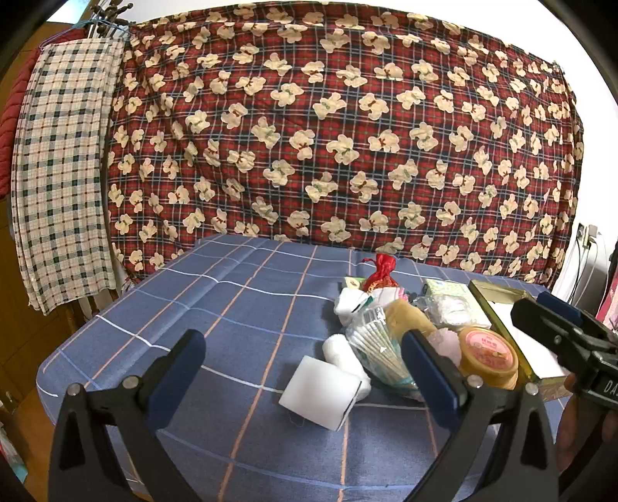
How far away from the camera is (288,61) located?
1.453ft

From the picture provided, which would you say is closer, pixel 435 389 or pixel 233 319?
pixel 435 389

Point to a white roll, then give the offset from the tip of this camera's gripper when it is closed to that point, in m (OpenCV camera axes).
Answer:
(340, 350), offset (0.041, 0.057, 0.109)

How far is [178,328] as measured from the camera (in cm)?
27.4

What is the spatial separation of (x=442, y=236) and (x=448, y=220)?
5.1 centimetres

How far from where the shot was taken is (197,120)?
505mm

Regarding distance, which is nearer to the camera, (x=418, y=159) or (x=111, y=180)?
(x=418, y=159)

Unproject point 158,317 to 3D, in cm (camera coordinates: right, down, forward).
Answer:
(-20.4, 7.6, 28.3)

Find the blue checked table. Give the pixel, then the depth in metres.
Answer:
(240, 309), 0.338 metres

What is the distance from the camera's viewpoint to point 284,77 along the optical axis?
45.6cm

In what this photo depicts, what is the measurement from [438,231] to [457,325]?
0.396 meters

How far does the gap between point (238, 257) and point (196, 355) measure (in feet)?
1.397

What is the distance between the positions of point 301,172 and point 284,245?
193mm

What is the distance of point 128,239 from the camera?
67.1 cm

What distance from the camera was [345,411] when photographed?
16.6 centimetres

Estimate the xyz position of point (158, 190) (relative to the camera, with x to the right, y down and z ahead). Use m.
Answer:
(-0.458, -0.236, 0.628)

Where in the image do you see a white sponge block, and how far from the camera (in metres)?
(323, 392), 0.179 metres

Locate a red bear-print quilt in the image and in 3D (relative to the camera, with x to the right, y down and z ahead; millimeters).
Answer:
(328, 135), at (63, -304, 497)

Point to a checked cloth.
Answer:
(62, 174)

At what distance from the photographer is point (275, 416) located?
7.35 inches

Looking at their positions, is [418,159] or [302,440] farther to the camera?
[418,159]

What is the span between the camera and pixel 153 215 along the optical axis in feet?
2.171
